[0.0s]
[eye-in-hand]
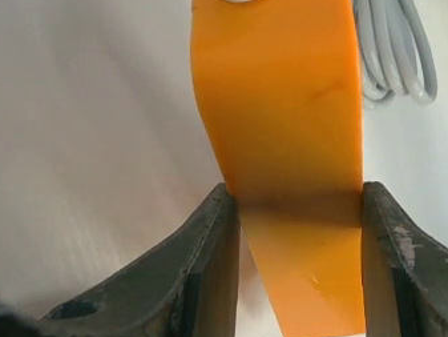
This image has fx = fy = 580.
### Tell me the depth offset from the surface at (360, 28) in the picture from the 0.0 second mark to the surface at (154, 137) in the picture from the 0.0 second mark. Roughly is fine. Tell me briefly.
That's about -75 mm.

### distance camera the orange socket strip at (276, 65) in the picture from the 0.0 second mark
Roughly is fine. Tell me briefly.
About 102 mm.

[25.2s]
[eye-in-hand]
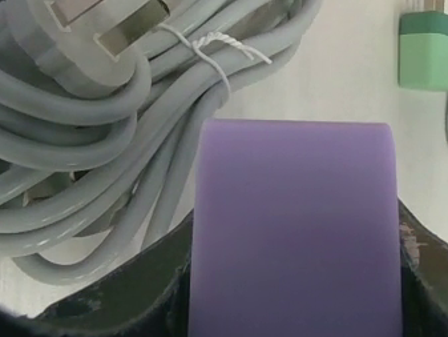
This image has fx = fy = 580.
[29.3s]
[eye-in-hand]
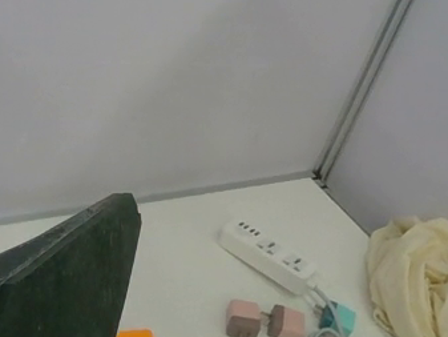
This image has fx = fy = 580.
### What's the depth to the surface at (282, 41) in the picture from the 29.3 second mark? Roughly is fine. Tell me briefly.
Depth: 935 mm.

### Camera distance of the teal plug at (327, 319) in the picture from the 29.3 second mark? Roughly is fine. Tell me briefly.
It's 832 mm away.

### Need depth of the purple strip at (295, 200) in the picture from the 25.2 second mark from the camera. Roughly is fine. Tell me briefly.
The depth is 89 mm.

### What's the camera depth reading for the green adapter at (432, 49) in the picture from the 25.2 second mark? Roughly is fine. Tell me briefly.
Its depth is about 322 mm.

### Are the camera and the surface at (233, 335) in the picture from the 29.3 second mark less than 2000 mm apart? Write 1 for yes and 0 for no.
1

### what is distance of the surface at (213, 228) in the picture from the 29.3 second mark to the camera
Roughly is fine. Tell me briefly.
That's 953 mm.

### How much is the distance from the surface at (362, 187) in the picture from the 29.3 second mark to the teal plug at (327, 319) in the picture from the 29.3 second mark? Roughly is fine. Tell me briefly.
Around 401 mm, point to point.

